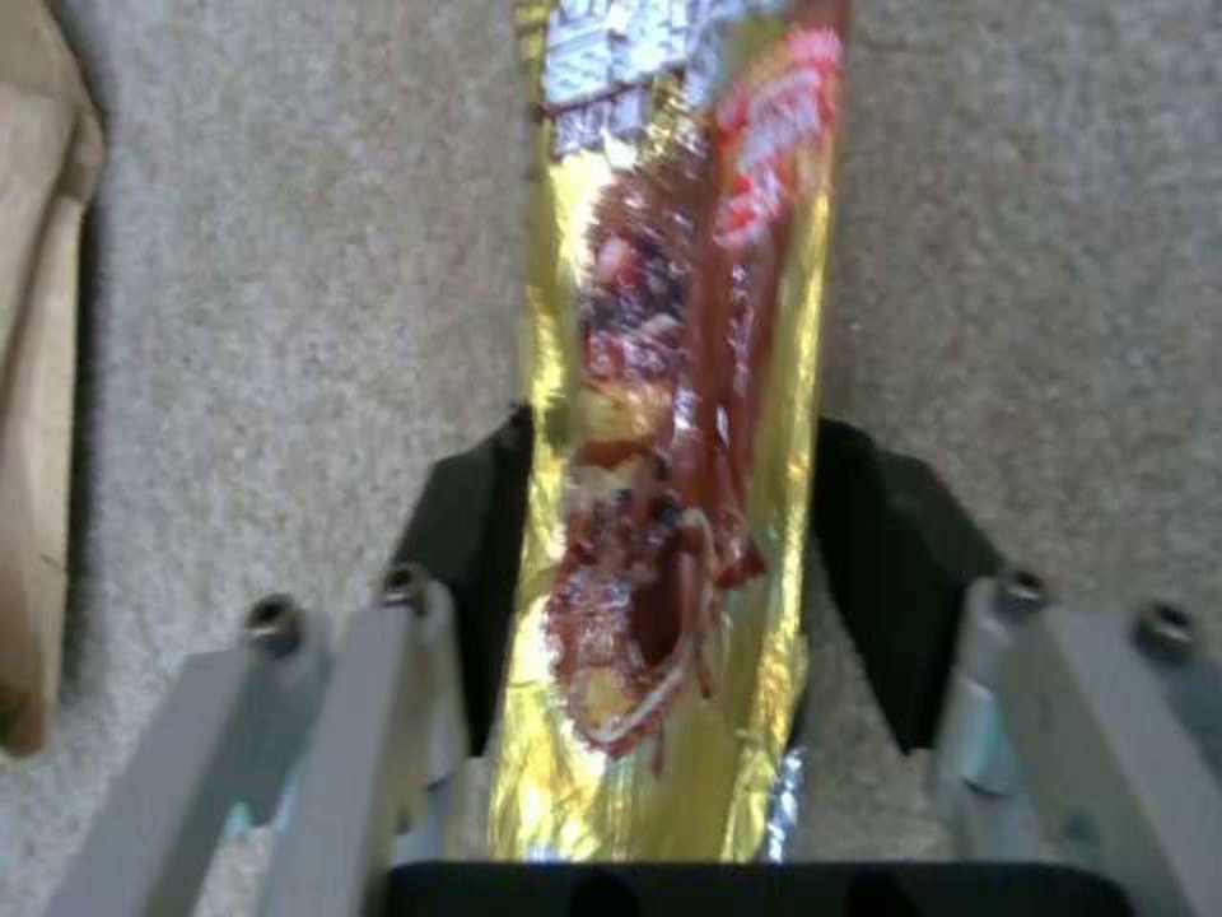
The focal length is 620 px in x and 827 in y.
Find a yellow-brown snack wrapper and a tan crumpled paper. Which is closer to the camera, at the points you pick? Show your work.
Yellow-brown snack wrapper: at (674, 422), depth ≈ 11.3 cm
Tan crumpled paper: at (40, 381), depth ≈ 17.4 cm
Depths: 11.3 < 17.4
Closer: yellow-brown snack wrapper
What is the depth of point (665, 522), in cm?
11.4
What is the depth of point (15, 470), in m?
0.17
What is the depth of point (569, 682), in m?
0.12
